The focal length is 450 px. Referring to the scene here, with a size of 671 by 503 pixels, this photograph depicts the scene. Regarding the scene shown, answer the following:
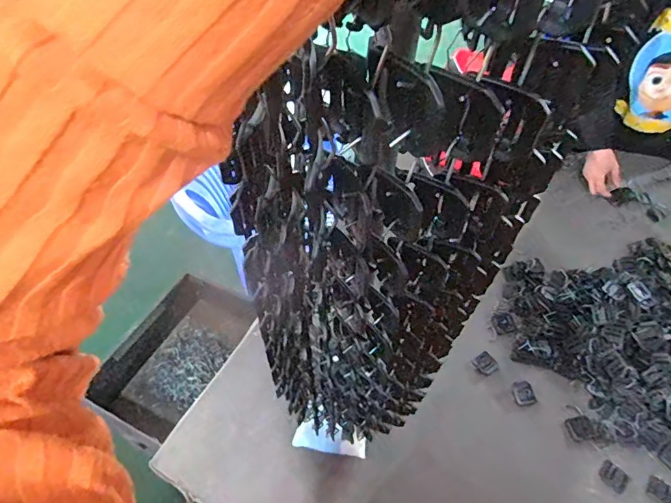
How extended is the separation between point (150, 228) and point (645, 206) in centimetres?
119.1

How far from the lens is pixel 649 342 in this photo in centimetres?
82.4

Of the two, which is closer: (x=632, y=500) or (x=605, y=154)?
(x=632, y=500)

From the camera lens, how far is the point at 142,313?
103.0 cm

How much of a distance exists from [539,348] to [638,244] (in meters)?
0.403

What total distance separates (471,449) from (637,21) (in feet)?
3.239

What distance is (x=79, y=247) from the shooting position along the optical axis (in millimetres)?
102

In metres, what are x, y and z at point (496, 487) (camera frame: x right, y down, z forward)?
(0.257, 0.374, 0.691)

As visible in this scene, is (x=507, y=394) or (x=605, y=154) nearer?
(x=507, y=394)

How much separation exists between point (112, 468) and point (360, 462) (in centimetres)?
69.5

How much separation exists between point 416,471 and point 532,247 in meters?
0.589

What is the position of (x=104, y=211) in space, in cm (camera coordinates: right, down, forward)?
(-5.0, -0.9, 10.1)

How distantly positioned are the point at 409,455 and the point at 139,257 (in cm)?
70.8

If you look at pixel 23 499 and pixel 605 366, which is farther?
pixel 605 366

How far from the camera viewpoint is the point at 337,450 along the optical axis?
731 millimetres

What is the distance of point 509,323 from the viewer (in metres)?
0.880

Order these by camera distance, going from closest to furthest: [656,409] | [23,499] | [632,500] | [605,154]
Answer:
[23,499], [632,500], [656,409], [605,154]

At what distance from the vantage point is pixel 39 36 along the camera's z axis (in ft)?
0.248

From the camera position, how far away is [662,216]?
40.59 inches

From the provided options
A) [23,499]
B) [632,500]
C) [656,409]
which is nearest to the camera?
[23,499]

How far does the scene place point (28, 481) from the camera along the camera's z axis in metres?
0.104

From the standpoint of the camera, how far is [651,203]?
1.057m

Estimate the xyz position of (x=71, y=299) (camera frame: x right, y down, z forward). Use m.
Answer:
(-0.066, 0.012, 0.118)
